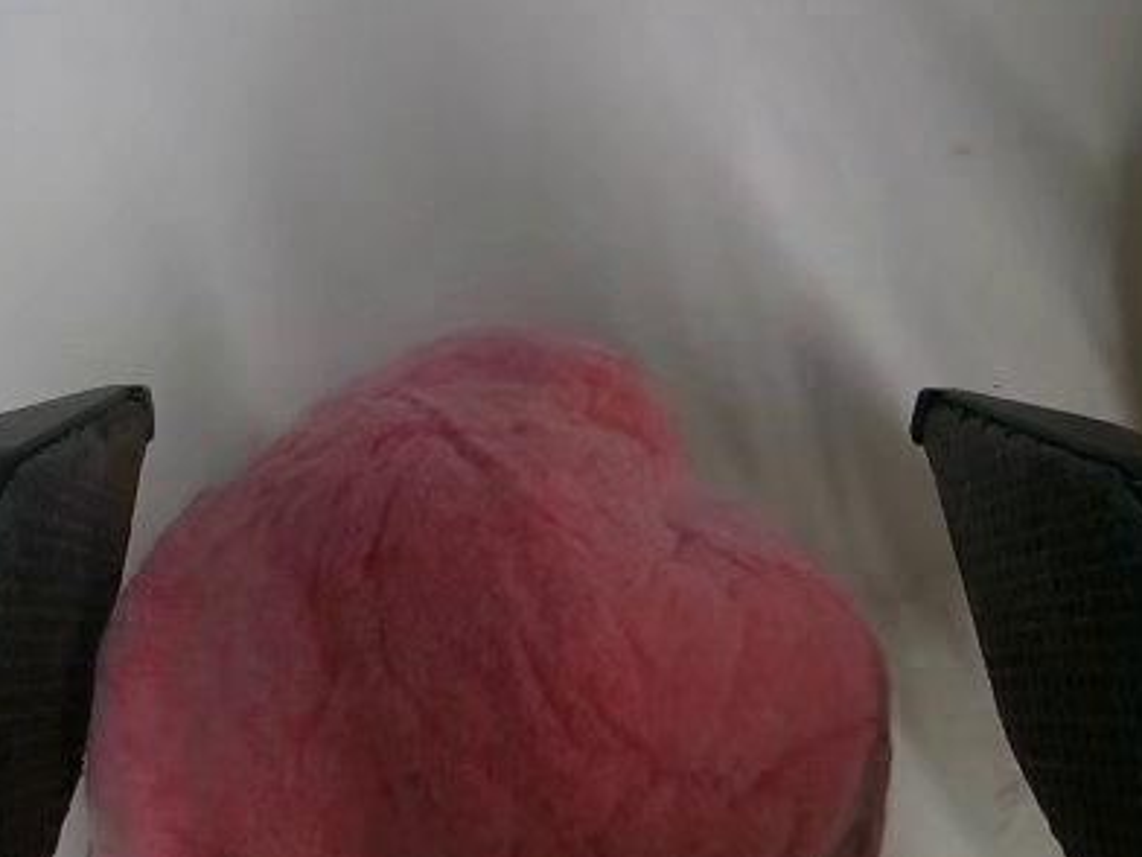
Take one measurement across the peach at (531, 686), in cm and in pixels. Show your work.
True size ≈ 5.6 cm
Endpoints: (97, 686), (887, 686)
Apparent size = 887 − 97 = 790 px
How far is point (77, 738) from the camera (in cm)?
8.4
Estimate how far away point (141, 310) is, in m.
0.147
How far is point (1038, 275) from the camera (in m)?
0.154
